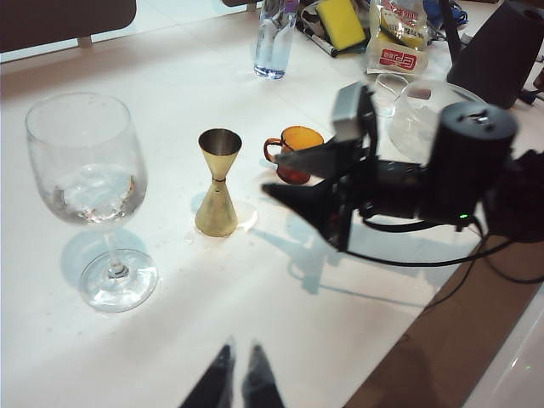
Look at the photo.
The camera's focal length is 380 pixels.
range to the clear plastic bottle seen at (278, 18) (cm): 63
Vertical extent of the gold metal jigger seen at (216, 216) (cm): 11
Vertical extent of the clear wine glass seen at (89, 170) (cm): 19
